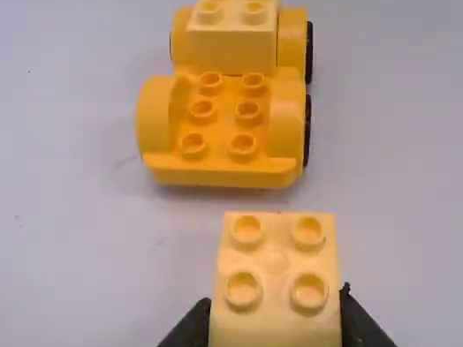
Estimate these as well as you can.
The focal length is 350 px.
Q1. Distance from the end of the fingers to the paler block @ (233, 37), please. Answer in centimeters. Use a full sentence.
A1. From the fingertips, the distance to the paler block @ (233, 37) comes to 9.7 cm.

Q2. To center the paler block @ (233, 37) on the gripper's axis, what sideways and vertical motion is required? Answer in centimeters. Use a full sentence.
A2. In the gripper frame, pointing the fingers straight at the paler block @ (233, 37) calls for a shift of 1.5 cm left and 6.8 cm up.

